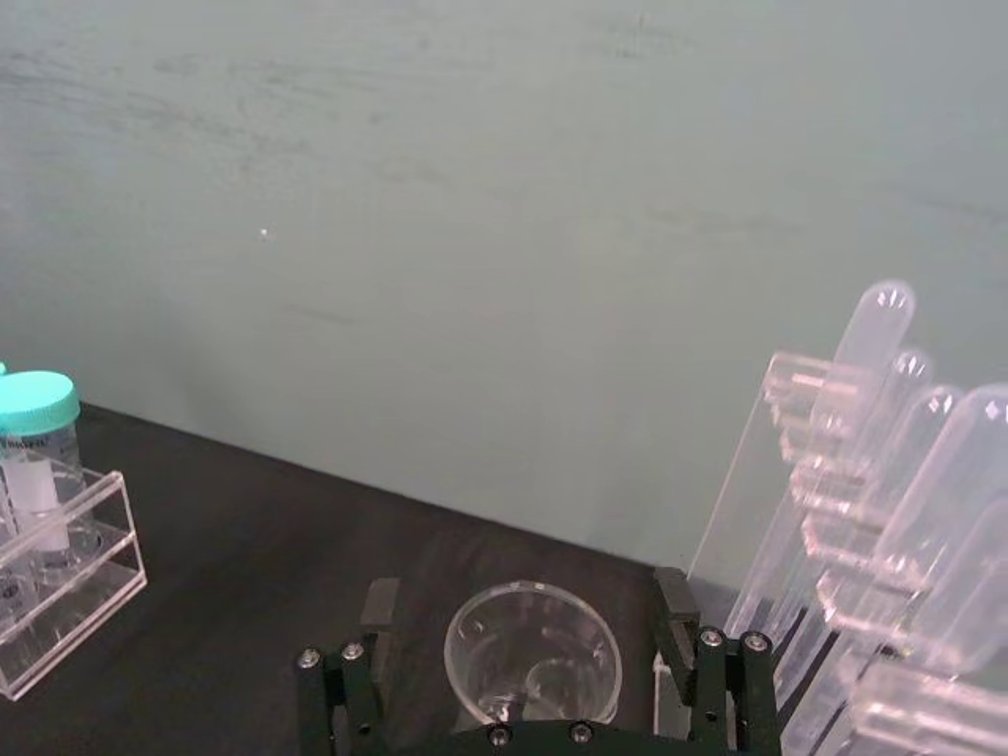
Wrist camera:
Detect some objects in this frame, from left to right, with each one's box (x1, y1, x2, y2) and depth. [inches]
- clear acrylic pipette rack: [0, 471, 146, 701]; 11.6 in
- clear acrylic pipette rack: [688, 282, 1008, 756]; 6.8 in

